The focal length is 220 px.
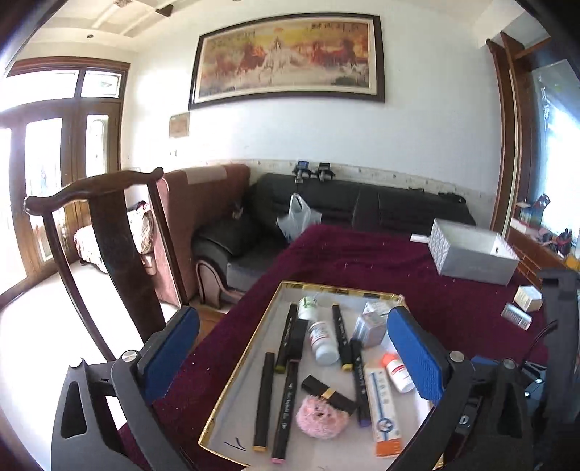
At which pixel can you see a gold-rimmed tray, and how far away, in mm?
(239, 366), 217 mm

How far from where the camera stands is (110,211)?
1.319 ft

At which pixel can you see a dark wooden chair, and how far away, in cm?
(109, 246), 41.0 cm

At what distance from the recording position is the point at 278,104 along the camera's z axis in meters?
1.620

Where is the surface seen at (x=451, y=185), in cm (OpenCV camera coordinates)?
(134.3, -50.4, 146.6)

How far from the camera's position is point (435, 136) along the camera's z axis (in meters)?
1.370

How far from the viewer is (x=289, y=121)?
1.657m

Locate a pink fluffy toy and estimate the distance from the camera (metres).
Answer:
(321,417), 0.165 metres

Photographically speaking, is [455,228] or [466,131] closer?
[455,228]

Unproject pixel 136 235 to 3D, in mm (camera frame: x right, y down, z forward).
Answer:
(-990, -64, 1178)

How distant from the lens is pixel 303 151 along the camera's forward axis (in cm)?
172.0

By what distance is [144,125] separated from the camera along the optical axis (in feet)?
6.539

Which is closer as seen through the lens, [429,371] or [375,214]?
[429,371]

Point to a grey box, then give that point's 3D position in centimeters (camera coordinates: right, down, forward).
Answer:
(471, 253), at (48.2, 2.2, 45.0)

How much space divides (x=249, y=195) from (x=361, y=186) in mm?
876

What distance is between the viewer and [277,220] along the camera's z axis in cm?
144.5

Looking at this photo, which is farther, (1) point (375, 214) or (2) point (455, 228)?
(1) point (375, 214)

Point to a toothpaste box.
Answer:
(384, 413)

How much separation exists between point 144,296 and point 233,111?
1850mm

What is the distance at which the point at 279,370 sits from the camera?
0.242 m

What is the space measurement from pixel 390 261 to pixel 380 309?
277 mm

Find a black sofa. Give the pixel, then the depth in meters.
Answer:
[363,203], 1.500 meters

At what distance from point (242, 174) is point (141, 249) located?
985 millimetres
